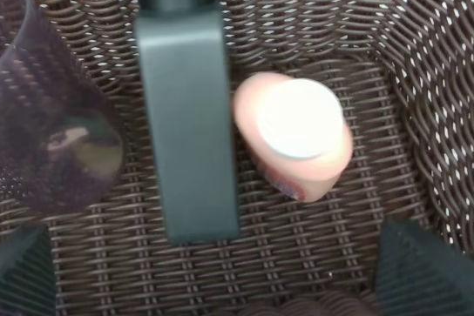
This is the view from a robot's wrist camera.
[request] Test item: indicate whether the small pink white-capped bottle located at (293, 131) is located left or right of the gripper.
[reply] right
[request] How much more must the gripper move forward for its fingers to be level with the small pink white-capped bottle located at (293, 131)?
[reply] Approximately 66 millimetres.
